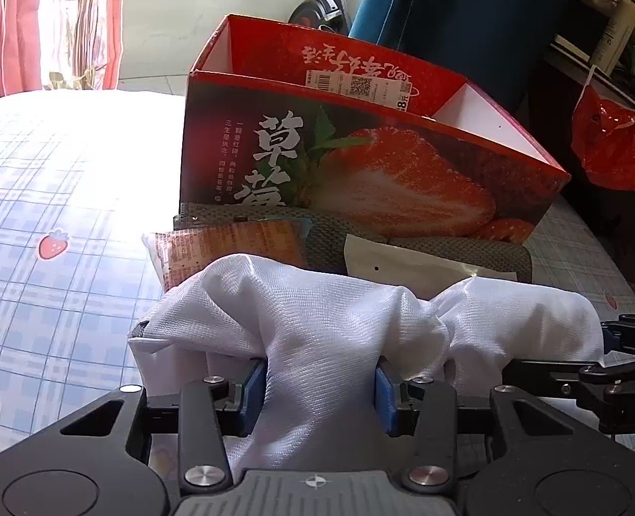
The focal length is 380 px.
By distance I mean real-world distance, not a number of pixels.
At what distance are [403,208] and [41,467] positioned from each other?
0.888 feet

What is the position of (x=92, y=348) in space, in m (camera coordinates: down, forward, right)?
(0.053, 0.197, -0.136)

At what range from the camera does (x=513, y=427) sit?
69mm

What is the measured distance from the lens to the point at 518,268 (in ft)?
0.980

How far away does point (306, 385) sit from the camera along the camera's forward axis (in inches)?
4.82

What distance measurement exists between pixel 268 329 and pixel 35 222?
24.7 centimetres

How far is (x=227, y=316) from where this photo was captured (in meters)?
0.138

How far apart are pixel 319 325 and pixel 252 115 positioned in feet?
0.476

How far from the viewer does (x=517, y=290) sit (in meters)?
0.183

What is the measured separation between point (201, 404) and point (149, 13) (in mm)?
2041

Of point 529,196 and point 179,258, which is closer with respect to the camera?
point 179,258

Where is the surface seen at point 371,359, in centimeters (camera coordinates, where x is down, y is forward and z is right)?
(3.5, 12.8, 1.9)

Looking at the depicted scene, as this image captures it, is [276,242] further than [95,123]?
No

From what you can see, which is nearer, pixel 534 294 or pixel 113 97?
pixel 534 294

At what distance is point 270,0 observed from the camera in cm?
168.6

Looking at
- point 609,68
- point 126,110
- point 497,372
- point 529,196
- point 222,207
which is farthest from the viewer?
point 609,68

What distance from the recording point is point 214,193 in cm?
25.6

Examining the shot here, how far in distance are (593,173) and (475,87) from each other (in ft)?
0.704

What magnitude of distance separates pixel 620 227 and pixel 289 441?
0.752 m

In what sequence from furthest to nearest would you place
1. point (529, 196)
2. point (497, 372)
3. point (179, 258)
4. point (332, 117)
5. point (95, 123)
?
1. point (95, 123)
2. point (529, 196)
3. point (332, 117)
4. point (179, 258)
5. point (497, 372)

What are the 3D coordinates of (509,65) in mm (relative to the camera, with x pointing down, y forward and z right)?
(-302, 482, 296)

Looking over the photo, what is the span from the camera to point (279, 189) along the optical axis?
0.260m

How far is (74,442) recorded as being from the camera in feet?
0.197
